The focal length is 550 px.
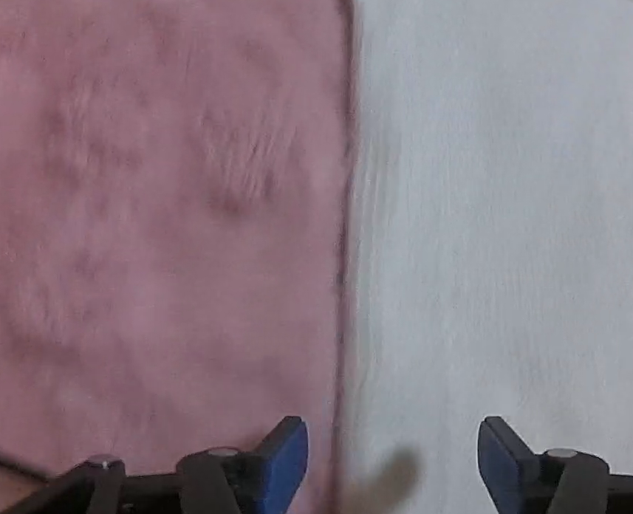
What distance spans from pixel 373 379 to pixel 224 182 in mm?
90

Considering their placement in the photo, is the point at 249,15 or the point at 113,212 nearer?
the point at 113,212

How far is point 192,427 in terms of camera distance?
6.58 inches

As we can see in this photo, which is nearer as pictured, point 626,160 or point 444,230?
point 444,230

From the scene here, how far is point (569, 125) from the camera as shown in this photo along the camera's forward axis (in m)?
0.262

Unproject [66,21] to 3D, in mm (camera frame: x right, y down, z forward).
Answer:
(-115, -106, 214)

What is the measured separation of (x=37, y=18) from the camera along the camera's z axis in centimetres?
21.0

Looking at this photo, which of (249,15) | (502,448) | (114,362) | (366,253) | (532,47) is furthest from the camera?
(532,47)

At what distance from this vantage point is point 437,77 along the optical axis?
0.250m

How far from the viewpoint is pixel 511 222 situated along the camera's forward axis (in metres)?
0.227

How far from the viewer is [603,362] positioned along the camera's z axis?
0.211 m

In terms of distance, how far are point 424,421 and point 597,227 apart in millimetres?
134

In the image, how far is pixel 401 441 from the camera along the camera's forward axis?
0.178m

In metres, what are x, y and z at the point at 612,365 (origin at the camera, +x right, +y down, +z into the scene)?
(0.128, 0.047, 0.212)

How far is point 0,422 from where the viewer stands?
0.495 ft

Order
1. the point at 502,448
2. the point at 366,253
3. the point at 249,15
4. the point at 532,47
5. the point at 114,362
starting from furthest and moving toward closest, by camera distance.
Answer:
the point at 532,47 → the point at 249,15 → the point at 366,253 → the point at 114,362 → the point at 502,448

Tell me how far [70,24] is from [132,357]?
15.0cm

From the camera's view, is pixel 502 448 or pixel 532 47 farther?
pixel 532 47

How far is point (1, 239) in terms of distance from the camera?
17.3 cm

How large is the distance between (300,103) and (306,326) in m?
0.096

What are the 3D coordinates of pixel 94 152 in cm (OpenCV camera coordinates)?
(-8.4, -4.0, 19.4)

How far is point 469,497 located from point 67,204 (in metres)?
0.176

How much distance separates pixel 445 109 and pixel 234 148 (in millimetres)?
99
